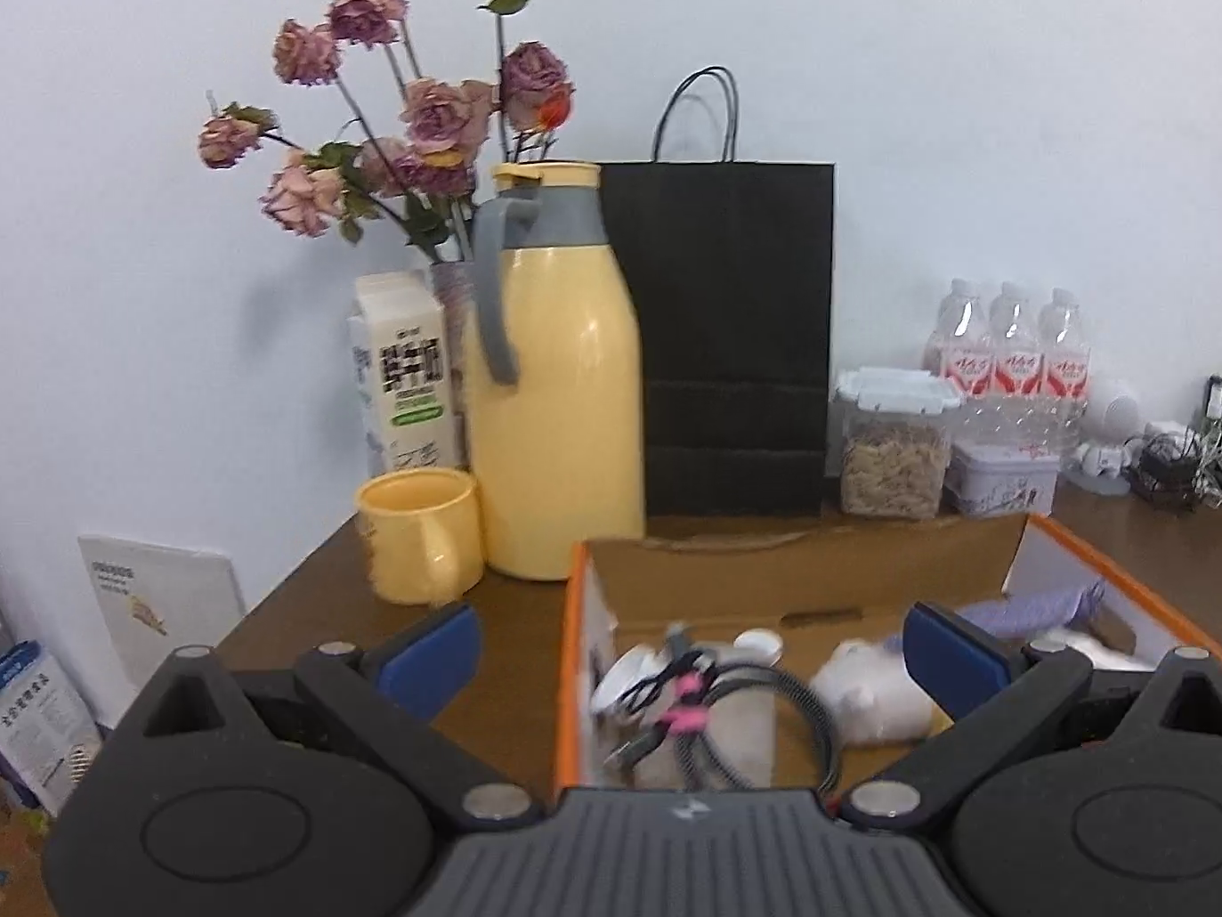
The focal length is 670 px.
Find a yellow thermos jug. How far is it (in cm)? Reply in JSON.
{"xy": [552, 328], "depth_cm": 45.2}
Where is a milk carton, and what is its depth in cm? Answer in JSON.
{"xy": [398, 328], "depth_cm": 53.0}
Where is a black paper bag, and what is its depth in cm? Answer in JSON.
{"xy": [720, 248], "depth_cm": 57.7}
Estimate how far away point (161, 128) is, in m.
0.626
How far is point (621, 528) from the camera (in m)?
0.524
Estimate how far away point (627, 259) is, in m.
0.589
